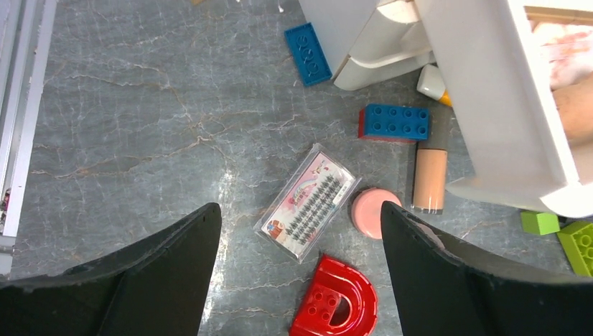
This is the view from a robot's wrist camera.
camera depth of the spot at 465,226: 35.9 centimeters
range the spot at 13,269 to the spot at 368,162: 38.6 centimeters
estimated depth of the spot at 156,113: 33.4 centimeters
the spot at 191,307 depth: 10.8 centimeters
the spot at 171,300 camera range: 9.2 centimeters
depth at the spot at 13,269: 31.8 centimeters
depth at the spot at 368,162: 35.2 centimeters
